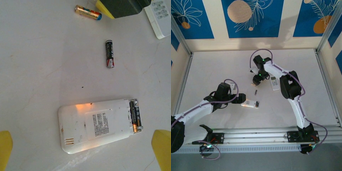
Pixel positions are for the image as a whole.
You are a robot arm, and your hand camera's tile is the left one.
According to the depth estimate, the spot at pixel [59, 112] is 6.3 inches from the camera.
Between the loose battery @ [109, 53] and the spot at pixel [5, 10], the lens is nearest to the spot at pixel [5, 10].
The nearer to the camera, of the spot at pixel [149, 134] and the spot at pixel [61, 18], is the spot at pixel [61, 18].
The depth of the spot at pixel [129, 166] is 8.0 inches.
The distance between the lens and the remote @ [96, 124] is 6.7 inches.
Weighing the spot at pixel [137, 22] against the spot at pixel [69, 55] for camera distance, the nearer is the spot at pixel [69, 55].
